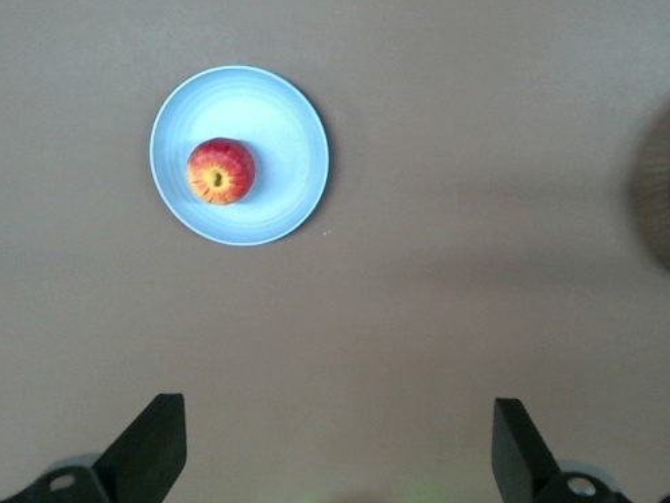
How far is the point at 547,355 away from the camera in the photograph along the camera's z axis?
640 millimetres

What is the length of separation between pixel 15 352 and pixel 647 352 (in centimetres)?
79.6

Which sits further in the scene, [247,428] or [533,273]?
[247,428]

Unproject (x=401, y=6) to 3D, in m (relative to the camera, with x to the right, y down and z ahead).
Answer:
(0.072, -0.267, 0.552)

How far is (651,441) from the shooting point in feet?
2.162

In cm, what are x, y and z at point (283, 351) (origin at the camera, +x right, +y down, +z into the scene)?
(-6.3, 12.4, 66.4)

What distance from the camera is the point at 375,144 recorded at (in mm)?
592

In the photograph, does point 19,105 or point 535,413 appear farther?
point 535,413

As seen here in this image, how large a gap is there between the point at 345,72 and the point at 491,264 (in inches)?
11.09

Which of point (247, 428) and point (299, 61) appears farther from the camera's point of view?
point (247, 428)

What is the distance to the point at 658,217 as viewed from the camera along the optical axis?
0.588 meters

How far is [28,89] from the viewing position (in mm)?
605

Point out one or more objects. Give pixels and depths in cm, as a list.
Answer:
- apple (220, 170): 54.5 cm

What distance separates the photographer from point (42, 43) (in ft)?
1.940

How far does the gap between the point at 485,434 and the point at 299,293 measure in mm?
304

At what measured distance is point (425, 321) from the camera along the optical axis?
64.1cm

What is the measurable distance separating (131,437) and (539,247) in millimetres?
564

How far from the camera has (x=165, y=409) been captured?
0.466ft
